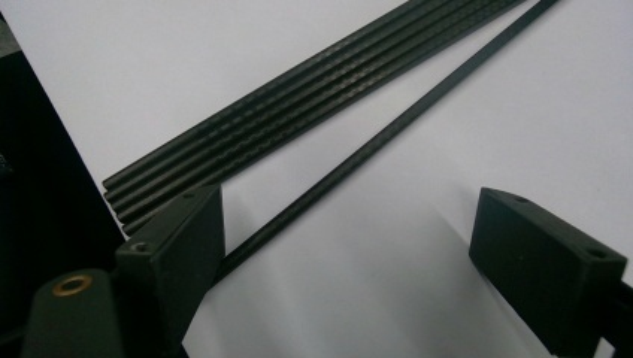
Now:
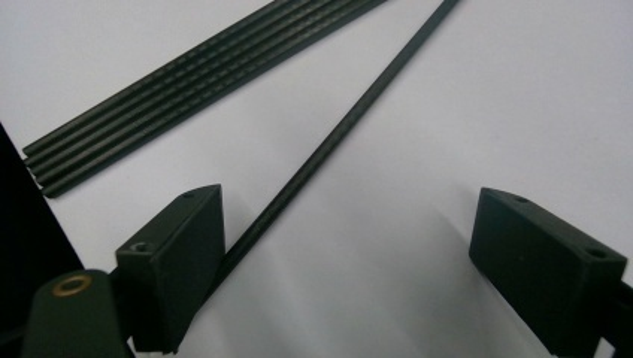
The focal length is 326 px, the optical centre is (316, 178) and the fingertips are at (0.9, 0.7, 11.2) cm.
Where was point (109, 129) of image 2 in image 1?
[173, 172]
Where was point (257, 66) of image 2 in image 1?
[308, 121]
